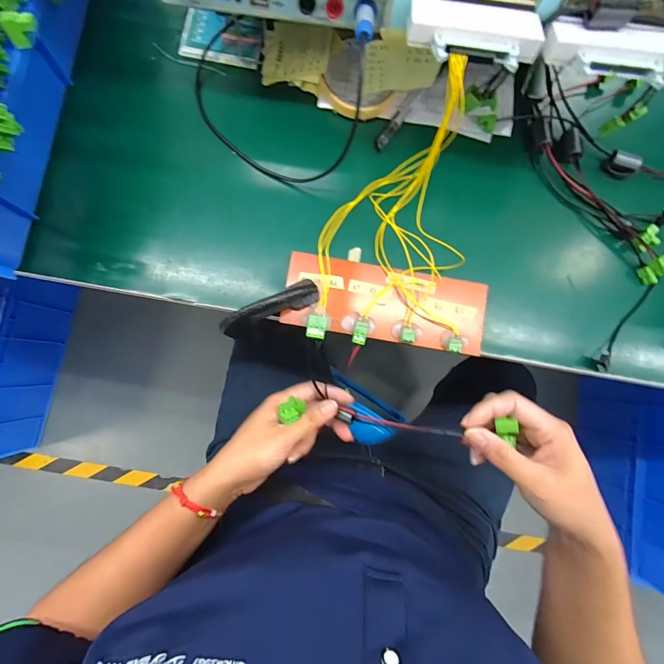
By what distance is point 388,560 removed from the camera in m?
0.252

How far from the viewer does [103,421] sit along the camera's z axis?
3.345ft

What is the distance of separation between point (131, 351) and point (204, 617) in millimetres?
1003

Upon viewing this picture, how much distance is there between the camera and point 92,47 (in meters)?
0.356

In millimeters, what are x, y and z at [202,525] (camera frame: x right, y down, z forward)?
(-126, 188, 328)

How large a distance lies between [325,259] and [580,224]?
29.6 cm

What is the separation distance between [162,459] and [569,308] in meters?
1.091

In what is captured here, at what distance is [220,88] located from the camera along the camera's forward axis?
0.364m

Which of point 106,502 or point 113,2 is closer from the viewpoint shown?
point 113,2

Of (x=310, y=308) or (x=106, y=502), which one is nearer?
(x=310, y=308)

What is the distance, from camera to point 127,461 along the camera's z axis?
1.007 m

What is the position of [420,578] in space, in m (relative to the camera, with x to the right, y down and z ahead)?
(0.064, 0.179, 0.245)

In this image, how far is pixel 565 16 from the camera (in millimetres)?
251

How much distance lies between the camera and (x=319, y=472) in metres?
0.412

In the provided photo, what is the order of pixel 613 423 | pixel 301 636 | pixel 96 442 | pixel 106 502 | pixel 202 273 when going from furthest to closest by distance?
pixel 106 502
pixel 96 442
pixel 613 423
pixel 202 273
pixel 301 636

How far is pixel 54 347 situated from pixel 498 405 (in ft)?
3.890

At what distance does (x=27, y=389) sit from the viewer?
0.923 meters

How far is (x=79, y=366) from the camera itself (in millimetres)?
1022

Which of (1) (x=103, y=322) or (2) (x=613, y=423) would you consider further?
(1) (x=103, y=322)

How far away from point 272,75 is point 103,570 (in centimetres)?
50.4

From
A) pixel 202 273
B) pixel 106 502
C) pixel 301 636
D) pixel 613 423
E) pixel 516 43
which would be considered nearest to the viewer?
pixel 301 636

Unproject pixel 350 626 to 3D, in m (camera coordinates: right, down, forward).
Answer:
(0.011, 0.177, 0.203)

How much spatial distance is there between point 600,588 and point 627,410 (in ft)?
2.619
